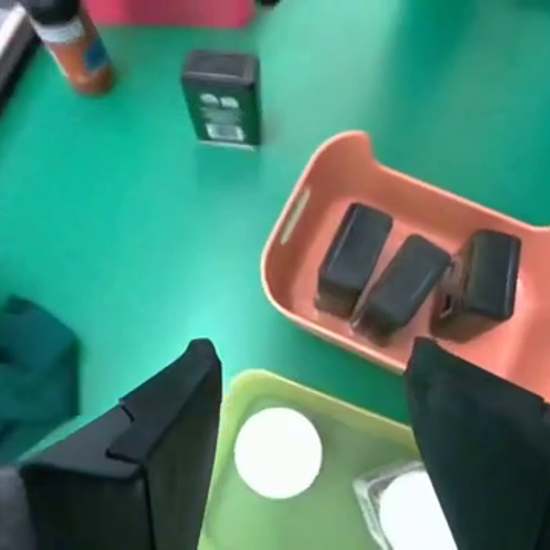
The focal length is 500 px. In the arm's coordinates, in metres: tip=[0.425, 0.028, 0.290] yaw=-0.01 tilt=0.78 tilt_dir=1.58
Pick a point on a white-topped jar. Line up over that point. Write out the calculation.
White-topped jar: at (280, 452)
Going straight down, the gripper lands at: (291, 449)
Error right in the image ≈ -0.006 m
Error up in the image ≈ -0.002 m
Image right, in the arm's axes = (cos(yaw), sin(yaw)) = (cos(-0.01), sin(-0.01)) = (1.000, -0.010)
Image up, in the arm's axes = (-sin(yaw), cos(yaw)) = (0.010, 1.000)
Move = error right · image right + error up · image up = -0.006 · (1.000, -0.010) + (-0.002) · (0.010, 1.000) = (-0.006, -0.002) m
Target = tip + move = (0.425, 0.028) + (-0.006, -0.002) = (0.419, 0.026) m
Length of the move = √((-0.006)² + (-0.002)²) = 0.006 m
Lined up already (within 0.02 m)? 0.006 < 0.02, so yes
